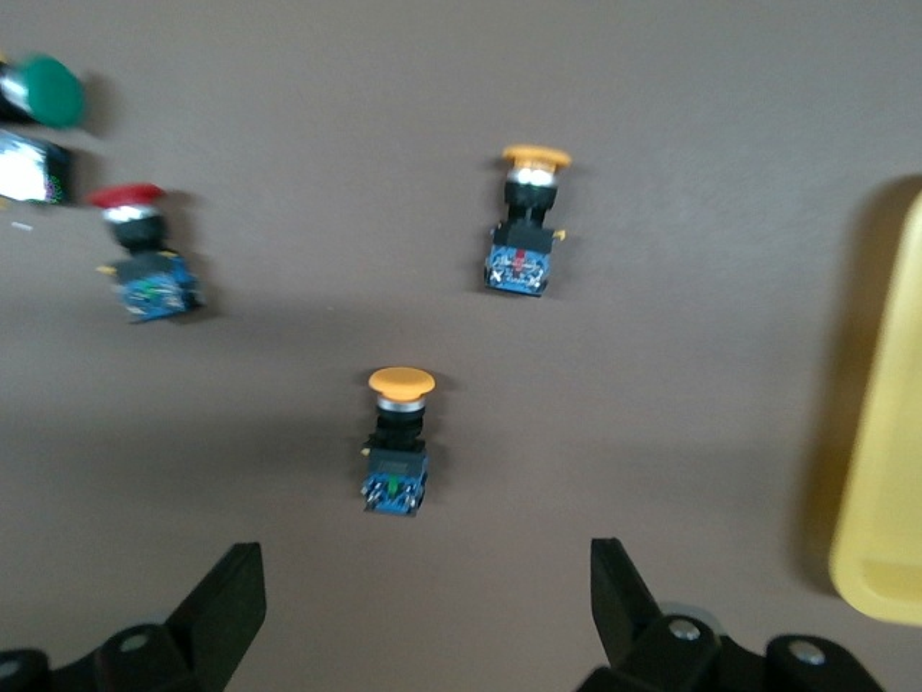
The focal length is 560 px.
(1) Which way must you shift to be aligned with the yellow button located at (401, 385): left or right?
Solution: left
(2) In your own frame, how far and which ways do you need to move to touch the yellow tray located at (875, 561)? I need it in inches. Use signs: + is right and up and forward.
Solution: (+10.7, -3.8, +6.8)
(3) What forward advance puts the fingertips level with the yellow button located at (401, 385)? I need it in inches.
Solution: 6.4
